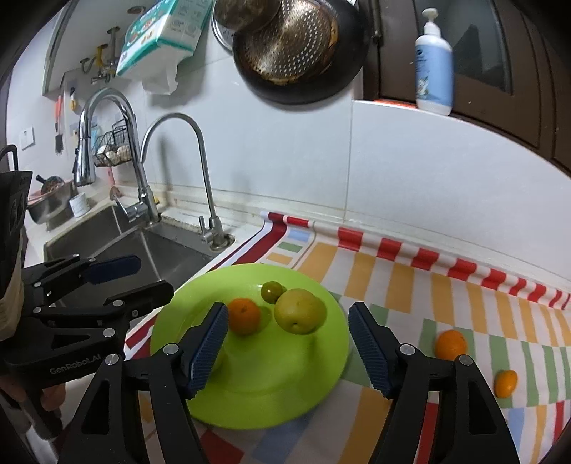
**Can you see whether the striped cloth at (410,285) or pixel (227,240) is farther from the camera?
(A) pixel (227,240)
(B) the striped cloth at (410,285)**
(A)

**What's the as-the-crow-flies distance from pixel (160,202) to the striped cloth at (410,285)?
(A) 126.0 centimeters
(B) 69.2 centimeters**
(B)

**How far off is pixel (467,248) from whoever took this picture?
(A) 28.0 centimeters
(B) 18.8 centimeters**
(A)

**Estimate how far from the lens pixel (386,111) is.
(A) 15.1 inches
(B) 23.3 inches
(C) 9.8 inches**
(C)

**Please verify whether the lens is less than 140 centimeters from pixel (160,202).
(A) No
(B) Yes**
(B)

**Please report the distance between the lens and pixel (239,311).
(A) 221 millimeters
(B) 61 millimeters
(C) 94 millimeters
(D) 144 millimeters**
(A)

